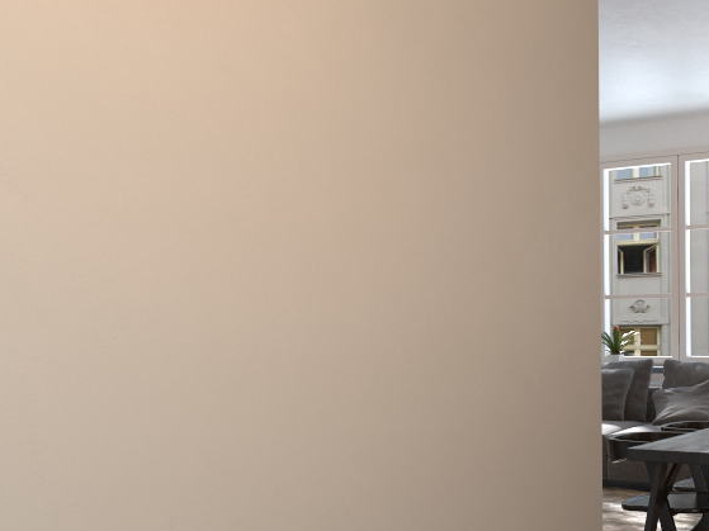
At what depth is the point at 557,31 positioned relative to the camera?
8.56ft

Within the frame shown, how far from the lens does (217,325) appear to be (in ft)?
5.46

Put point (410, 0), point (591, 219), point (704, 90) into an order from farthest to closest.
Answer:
point (704, 90), point (591, 219), point (410, 0)

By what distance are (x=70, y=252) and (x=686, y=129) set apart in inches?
316

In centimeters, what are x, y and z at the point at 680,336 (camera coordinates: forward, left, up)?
(879, -258, -56)

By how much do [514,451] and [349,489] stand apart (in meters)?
0.59

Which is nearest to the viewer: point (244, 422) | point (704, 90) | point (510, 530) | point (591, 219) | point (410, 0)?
point (244, 422)

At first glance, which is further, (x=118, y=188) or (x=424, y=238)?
(x=424, y=238)

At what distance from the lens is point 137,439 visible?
1.53 metres

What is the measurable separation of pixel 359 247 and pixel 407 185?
0.64 feet

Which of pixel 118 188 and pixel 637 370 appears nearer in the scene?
pixel 118 188

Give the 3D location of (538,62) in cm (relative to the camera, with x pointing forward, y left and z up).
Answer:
(253, -41, 45)

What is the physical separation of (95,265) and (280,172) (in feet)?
1.35

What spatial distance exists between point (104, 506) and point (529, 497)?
1.21m

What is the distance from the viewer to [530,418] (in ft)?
8.01

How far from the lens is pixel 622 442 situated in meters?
4.66

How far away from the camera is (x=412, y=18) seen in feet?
6.96

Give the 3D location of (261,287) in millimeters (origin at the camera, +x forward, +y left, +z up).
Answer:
(1747, 143, -34)

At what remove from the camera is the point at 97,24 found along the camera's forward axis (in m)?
1.51

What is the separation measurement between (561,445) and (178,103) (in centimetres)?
135

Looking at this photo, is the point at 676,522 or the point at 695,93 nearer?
the point at 676,522

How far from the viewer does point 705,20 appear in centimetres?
614

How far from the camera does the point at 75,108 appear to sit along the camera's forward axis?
147cm
